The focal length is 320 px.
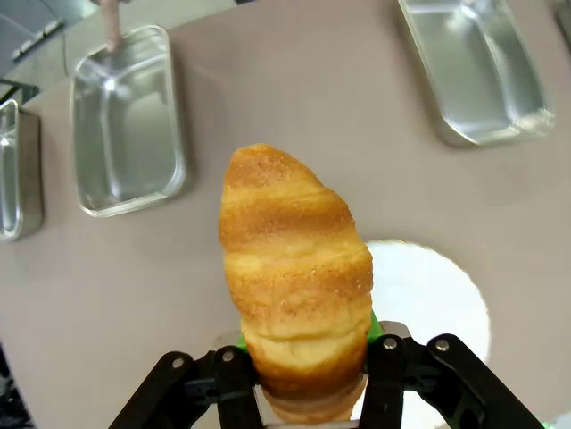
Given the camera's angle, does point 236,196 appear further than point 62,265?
No

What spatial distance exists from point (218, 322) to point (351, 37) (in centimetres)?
33.7

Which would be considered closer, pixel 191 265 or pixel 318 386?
pixel 318 386

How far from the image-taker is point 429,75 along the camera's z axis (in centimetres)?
24.7

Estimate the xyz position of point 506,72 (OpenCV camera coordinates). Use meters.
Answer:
(0.249, -0.165, 0.278)

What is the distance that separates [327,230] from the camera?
0.355 ft

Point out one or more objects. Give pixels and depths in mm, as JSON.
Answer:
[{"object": "bread", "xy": [294, 259], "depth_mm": 105}]

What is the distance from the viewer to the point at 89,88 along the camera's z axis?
1.014ft

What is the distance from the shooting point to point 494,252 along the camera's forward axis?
0.953ft

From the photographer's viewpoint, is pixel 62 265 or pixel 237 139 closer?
pixel 237 139

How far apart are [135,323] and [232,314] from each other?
0.124 meters

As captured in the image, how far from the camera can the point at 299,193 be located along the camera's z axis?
10.8cm

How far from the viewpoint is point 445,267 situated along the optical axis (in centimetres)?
28.5

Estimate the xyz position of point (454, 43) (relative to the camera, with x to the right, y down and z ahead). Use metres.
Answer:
(0.189, -0.196, 0.290)

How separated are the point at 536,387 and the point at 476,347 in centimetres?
14.2

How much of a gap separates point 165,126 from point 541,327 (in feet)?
1.615

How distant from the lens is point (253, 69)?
31.8 centimetres

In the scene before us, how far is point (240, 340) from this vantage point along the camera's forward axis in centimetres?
12.0
